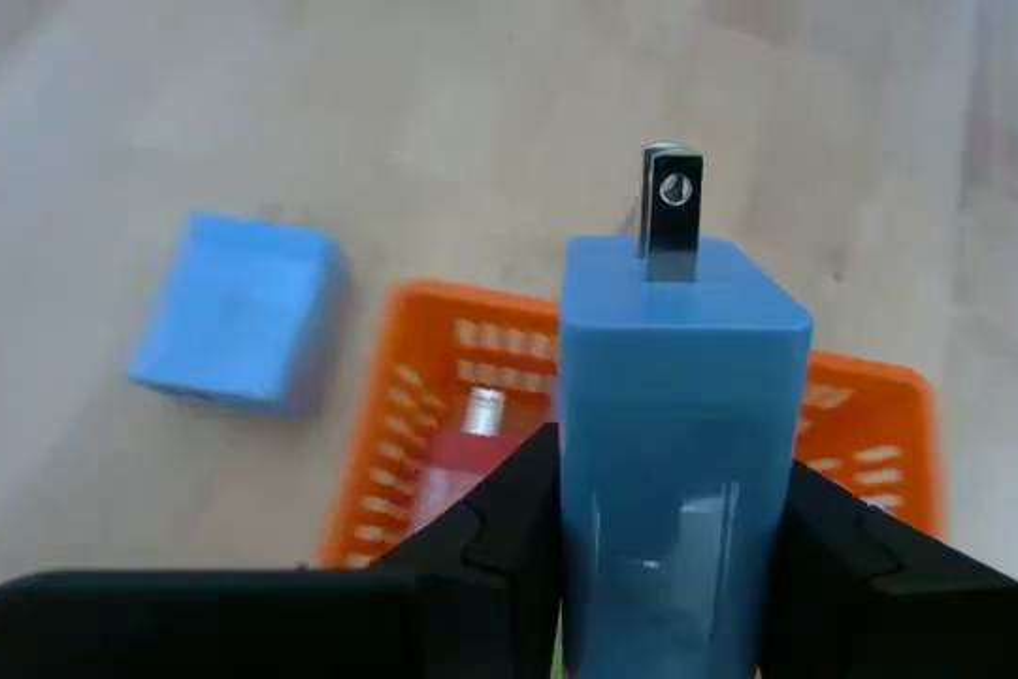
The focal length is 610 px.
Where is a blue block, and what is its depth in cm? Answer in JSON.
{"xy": [234, 342], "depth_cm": 17.6}
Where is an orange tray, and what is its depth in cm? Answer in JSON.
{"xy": [464, 336], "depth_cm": 17.6}
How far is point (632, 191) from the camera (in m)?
0.248
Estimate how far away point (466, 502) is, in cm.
7.5
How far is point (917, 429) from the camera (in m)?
0.167
